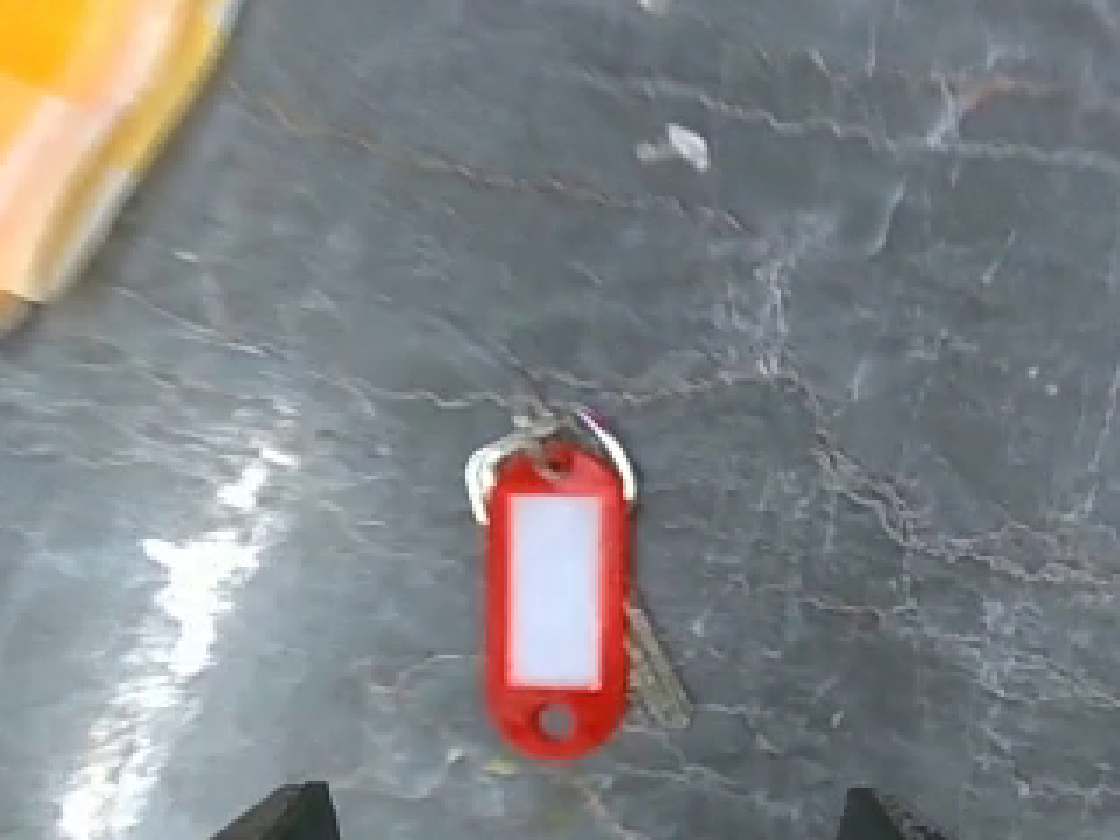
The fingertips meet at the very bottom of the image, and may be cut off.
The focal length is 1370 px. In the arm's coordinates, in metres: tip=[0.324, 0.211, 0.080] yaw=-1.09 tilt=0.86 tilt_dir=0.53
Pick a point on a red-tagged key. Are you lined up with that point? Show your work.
Red-tagged key: pixel (558, 600)
Going straight down, the gripper lands at: (612, 758)
Offset right in the picture ≈ -0.008 m
Offset up in the picture ≈ 0.026 m
Picture right, in the arm's axes = (cos(yaw), sin(yaw)) = (cos(-1.09), sin(-1.09)) = (0.462, -0.887)
Picture up, in the arm's axes = (-sin(yaw), cos(yaw)) = (0.887, 0.462)
Move = offset right · picture right + offset up · picture up = -0.008 · (0.462, -0.887) + 0.026 · (0.887, 0.462) = (0.019, 0.019) m
Goal = tip + move = (0.324, 0.211) + (0.019, 0.019) = (0.343, 0.230) m
Length of the move = √(0.019² + 0.019²) = 0.027 m
Lined up (within 0.02 m)? 0.027 ≥ 0.02, so no
